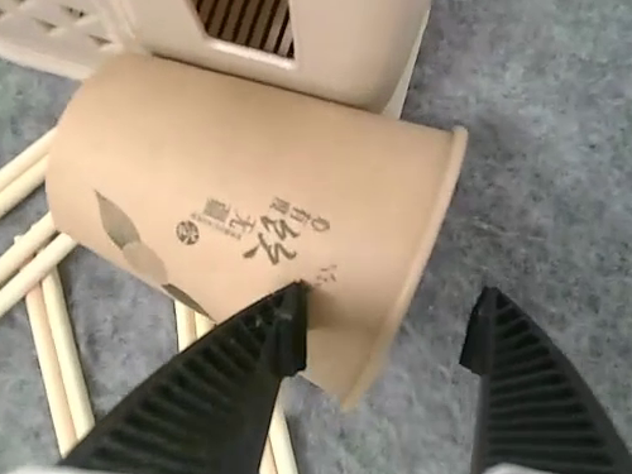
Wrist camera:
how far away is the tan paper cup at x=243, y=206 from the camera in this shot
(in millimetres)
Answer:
135 mm or so.
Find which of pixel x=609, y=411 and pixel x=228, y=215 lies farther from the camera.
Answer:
Pixel x=609, y=411 is the farther one.
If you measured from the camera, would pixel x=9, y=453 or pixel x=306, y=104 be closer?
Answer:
pixel x=306, y=104
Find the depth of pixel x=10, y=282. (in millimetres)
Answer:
I'd say 179 mm.
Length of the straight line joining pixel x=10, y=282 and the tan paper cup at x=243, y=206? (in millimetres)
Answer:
approx 90 mm
